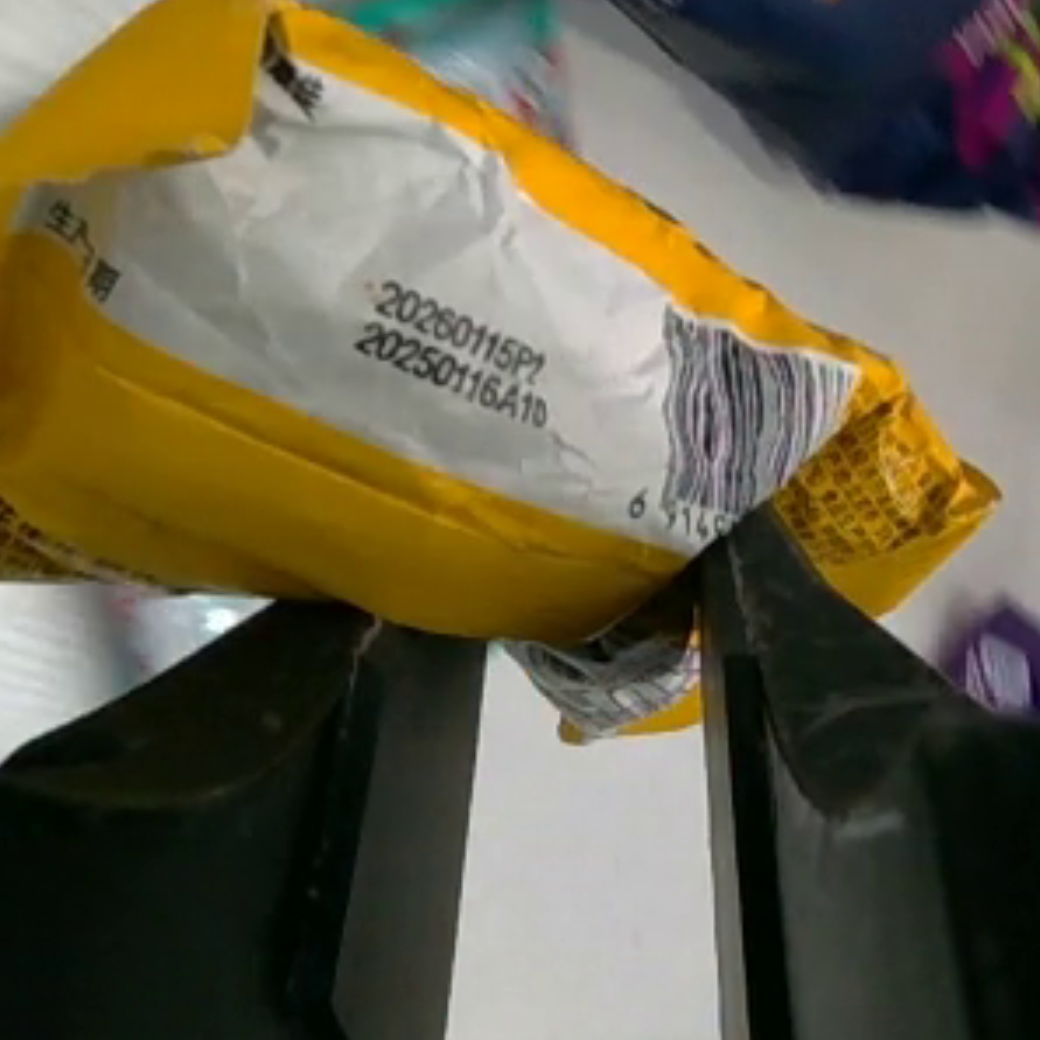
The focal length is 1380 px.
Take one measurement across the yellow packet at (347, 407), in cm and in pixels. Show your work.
Real span ≈ 3.9 cm
Edge pixels: (304, 597), (425, 67)
Apparent span = √((425 − 304)² + (597 − 67)²) = 544 px
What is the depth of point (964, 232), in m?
0.47
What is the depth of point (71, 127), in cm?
8.1
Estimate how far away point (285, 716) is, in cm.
8.2
